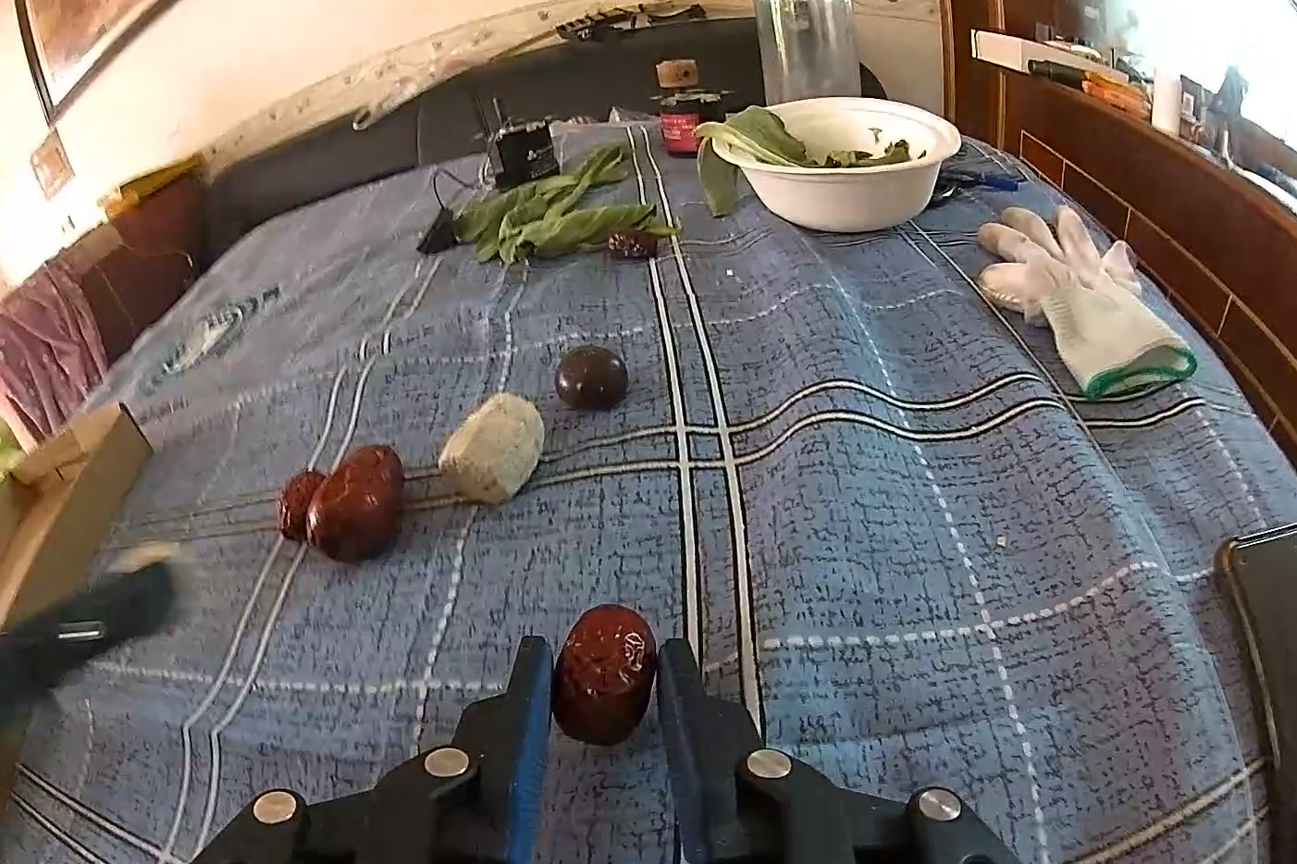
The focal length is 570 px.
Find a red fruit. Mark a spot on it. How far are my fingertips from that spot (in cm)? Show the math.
Where the fingertips would meet: pixel (602, 664), depth ≈ 12.9 cm
Red fruit: pixel (609, 655), depth ≈ 12.0 cm
Forward = object depth - fingertip depth = 12.0 - 12.9 = -0.9 cm
Right of the fingertips ≈ 0.1 cm
Down from the fingertips ≈ -0.5 cm
Total distance = √(forward² + right² + down²) = √((-0.9)² + 0.1² + (-0.5)²) = 1.0 cm
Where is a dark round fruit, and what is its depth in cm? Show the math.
Position in the image: (588, 376)
Edge pixels: (556, 377), (627, 377)
Apparent size = 627 - 556 = 71 px
Real size ≈ 2.6 cm
Depth = focal length · real size / apparent size = 570 · 2.6 / 71 = 20.9 cm
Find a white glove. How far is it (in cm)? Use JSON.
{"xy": [1051, 292], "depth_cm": 17.7}
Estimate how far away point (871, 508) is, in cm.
14.9
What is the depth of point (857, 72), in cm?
30.8
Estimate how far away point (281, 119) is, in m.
1.232
